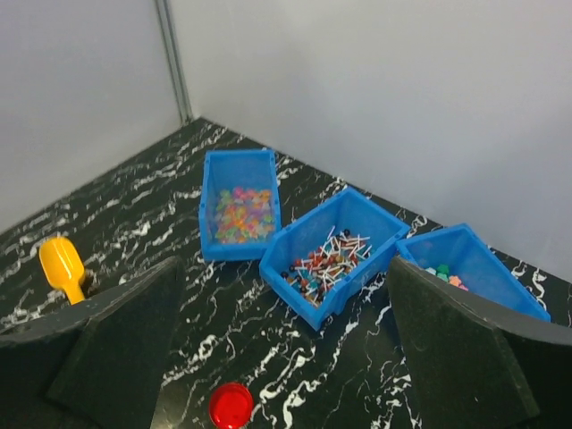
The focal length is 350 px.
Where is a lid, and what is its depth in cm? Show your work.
Location: (231, 406)
Opposite edges: (209, 405), (253, 405)
Size in pixels = 253 − 209 = 44 px
Physical size ≈ 6.6 cm
Distance = focal length × physical size ÷ size in pixels = 350 × 6.6 ÷ 44 = 52.5 cm
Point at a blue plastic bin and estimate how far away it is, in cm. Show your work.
Location: (349, 209)
Opposite edges: (281, 298), (379, 206)
Size in pixels = √((379 − 281)² + (298 − 206)²) = 134 px
Physical size ≈ 25.3 cm
Distance = focal length × physical size ÷ size in pixels = 350 × 25.3 ÷ 134 = 66.1 cm
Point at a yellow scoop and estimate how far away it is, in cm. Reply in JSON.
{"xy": [63, 265], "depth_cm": 63.9}
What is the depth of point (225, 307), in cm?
64.3
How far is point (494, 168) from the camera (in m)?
0.65
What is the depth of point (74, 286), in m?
0.62
